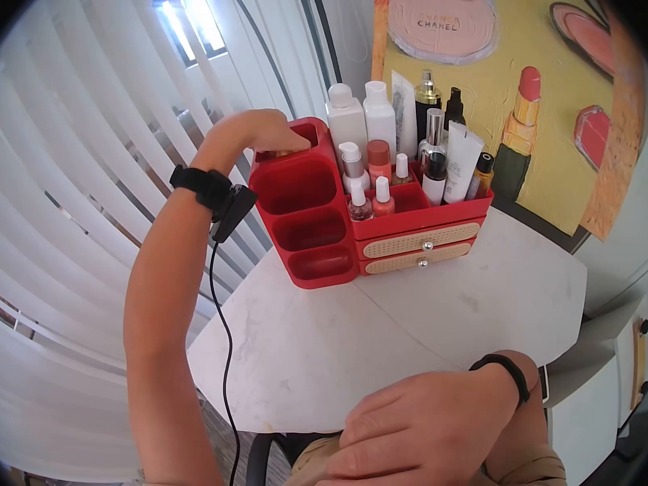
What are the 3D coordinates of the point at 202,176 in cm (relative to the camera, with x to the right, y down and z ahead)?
(-11.3, -6.4, 20.7)

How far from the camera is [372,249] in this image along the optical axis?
36.6cm

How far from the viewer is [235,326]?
0.455 m

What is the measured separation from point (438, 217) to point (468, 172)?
0.080 meters

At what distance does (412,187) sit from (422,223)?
54mm

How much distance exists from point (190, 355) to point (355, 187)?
18.45 inches

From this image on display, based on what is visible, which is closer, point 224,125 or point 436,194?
point 224,125

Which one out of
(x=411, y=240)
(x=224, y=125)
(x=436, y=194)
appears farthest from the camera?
(x=411, y=240)

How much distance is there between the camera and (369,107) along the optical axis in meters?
0.297

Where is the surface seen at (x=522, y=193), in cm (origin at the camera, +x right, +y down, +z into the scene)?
(61.3, -16.2, 57.1)

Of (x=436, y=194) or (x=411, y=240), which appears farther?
(x=411, y=240)

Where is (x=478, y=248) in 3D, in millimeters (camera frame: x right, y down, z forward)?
(316, 9, 435)

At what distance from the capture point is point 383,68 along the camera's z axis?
0.690 meters

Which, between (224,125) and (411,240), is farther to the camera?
(411,240)

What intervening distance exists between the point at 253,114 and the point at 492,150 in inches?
27.97

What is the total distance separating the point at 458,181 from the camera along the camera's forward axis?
288 millimetres

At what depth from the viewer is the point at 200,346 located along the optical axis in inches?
17.55

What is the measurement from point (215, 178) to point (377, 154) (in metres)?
0.208

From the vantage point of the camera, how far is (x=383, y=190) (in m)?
0.308

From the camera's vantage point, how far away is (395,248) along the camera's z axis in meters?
0.369

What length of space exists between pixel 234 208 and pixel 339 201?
0.148 meters

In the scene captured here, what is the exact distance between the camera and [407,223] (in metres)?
0.332

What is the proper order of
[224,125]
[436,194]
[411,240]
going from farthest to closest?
1. [411,240]
2. [436,194]
3. [224,125]
